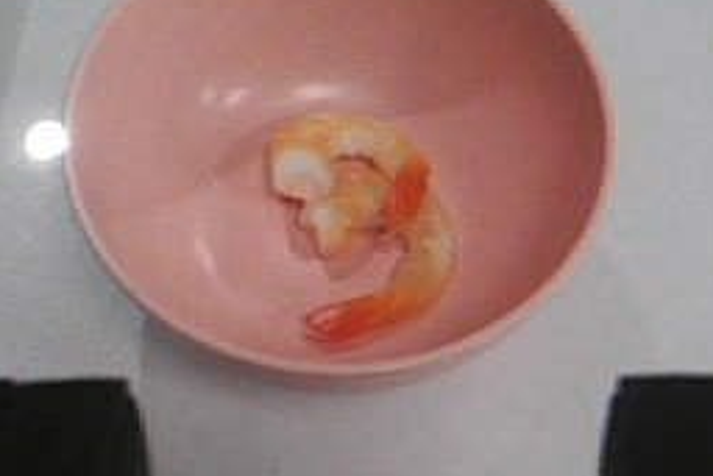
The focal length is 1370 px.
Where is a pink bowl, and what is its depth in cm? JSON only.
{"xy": [380, 15], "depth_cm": 38.0}
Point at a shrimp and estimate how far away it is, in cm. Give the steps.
Pixel: (416, 288)
Endpoints: (335, 342), (454, 228)
Apparent span = sqrt((454 - 335)^2 + (342 - 228)^2) = 165 px
Real span: about 4.4 cm
Depth = focal length * real span / apparent span = 1370 * 4.4 / 165 = 36.5 cm
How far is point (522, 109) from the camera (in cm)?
36.5
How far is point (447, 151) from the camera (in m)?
0.376
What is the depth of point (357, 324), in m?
0.352
